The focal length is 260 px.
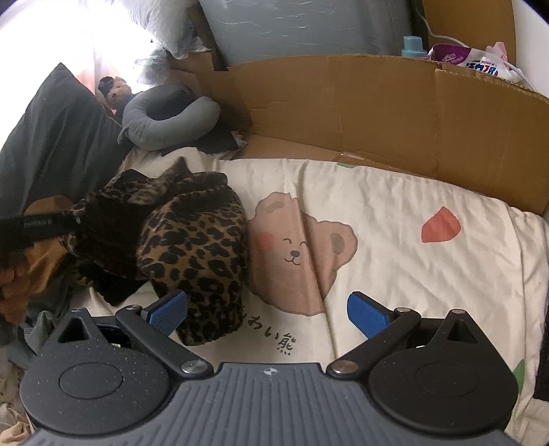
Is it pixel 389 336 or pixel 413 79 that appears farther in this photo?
pixel 413 79

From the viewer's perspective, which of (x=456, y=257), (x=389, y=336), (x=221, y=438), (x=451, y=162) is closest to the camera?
(x=221, y=438)

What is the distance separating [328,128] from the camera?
0.509 m

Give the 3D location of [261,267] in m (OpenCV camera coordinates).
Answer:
(-0.017, 0.049, 0.373)

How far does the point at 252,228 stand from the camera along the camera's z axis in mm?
428

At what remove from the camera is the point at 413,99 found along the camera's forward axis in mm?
322

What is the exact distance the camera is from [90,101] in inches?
21.43

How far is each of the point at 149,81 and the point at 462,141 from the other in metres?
0.850

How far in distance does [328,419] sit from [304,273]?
30.5 cm

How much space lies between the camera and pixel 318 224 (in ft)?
1.295

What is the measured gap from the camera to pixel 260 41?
46.7 centimetres

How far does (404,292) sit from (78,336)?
319 mm

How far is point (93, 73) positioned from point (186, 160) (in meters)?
0.500

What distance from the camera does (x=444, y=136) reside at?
12.62 inches

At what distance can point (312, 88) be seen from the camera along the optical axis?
460mm

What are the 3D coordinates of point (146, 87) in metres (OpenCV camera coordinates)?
(-0.419, -0.484, 0.668)

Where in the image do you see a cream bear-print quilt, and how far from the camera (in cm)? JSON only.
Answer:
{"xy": [395, 206], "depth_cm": 37.2}

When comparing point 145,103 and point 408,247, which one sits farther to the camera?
point 145,103
